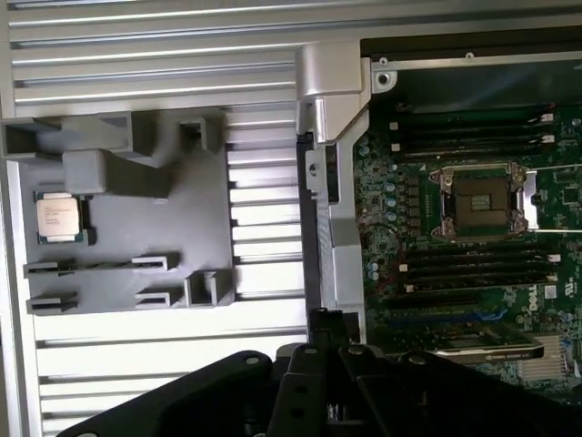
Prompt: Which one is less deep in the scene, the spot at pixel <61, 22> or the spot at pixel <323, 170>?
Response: the spot at pixel <323, 170>

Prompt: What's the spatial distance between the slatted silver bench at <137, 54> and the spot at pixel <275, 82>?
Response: 0.14 m

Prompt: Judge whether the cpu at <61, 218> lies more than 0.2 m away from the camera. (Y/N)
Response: Y

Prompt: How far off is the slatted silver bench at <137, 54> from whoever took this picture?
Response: 0.36 m

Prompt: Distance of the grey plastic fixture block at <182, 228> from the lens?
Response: 0.36 m

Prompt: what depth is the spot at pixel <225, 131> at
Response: 0.37 m

